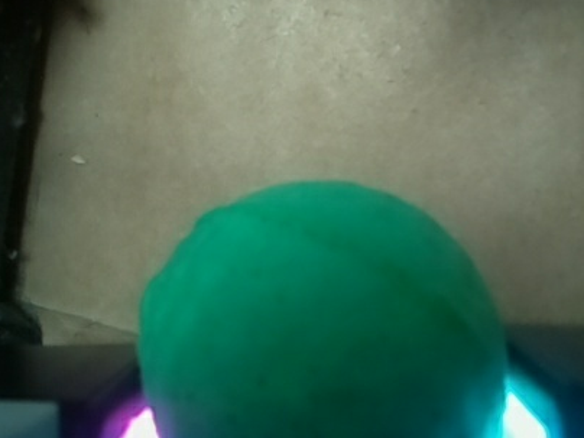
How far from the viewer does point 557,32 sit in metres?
0.058

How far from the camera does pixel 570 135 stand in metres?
0.059

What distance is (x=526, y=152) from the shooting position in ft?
0.198

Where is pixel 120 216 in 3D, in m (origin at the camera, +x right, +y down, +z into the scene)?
(-0.025, 0.000, 0.070)

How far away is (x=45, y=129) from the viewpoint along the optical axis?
0.232 feet

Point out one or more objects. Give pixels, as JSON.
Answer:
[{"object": "green ball", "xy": [323, 365]}]

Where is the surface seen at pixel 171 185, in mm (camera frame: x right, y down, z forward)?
(-17, -5, 68)

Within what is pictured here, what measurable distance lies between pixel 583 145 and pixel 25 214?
80 millimetres

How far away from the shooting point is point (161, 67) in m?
0.067

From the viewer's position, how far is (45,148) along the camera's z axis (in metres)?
0.071

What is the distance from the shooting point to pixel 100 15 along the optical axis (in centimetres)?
6.8

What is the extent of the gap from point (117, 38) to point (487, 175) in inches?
2.17

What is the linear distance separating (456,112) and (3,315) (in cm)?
7.3

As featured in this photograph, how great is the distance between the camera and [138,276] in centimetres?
7.0
